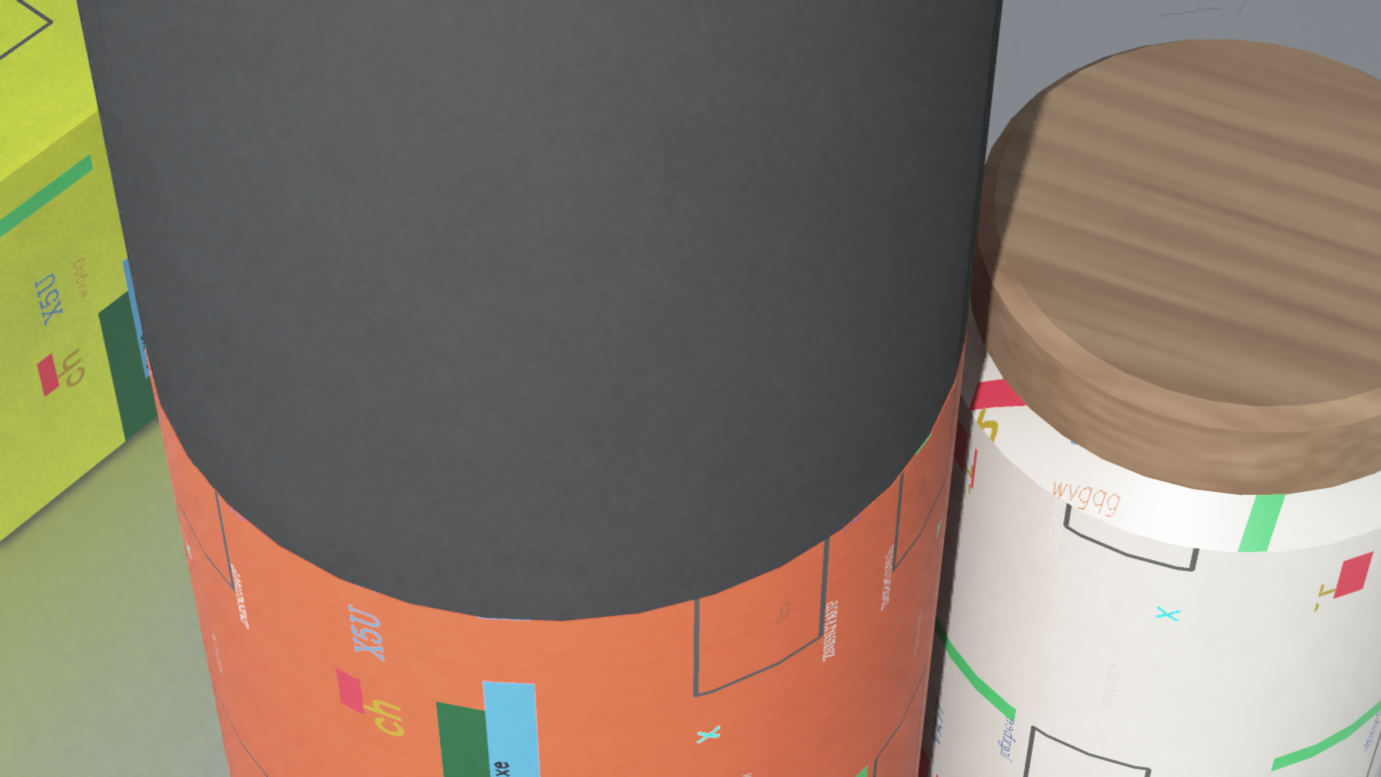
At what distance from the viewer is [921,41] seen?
272mm

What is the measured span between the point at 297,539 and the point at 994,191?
0.093 m

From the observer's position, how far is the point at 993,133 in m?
0.569

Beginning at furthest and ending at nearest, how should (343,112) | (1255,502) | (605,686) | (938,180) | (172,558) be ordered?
(172,558)
(1255,502)
(605,686)
(938,180)
(343,112)

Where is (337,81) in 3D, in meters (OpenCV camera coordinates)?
(-0.029, -0.025, 0.257)

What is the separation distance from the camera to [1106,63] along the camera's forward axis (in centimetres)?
37.1

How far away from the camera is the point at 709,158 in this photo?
264mm

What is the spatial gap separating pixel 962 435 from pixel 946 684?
4.7 cm

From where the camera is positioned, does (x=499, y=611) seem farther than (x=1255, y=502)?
No

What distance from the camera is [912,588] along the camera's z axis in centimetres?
34.6

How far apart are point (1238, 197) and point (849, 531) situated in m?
0.069

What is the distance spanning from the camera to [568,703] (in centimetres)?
32.2

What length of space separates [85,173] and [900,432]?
0.649ft

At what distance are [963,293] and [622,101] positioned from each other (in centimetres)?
7.2

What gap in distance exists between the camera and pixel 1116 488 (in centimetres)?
35.2

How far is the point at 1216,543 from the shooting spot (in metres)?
0.350

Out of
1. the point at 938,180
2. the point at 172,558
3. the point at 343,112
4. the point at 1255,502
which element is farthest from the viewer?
the point at 172,558

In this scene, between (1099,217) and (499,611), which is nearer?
(499,611)

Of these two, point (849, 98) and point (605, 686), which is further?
point (605, 686)

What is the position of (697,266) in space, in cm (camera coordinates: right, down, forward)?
(0.1, -1.1, 27.4)

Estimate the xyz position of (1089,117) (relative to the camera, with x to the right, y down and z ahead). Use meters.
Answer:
(0.046, -0.031, 0.365)

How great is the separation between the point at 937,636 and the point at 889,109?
0.138 metres

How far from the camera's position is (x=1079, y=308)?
0.346 m
